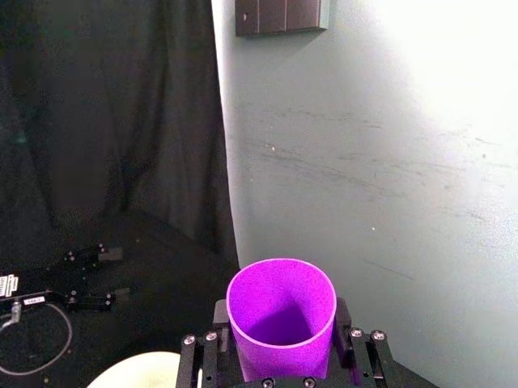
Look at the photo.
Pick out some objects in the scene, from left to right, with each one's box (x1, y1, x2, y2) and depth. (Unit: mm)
1. black curtain: [0, 0, 237, 268]; 819 mm
2. white plate: [88, 352, 180, 388]; 362 mm

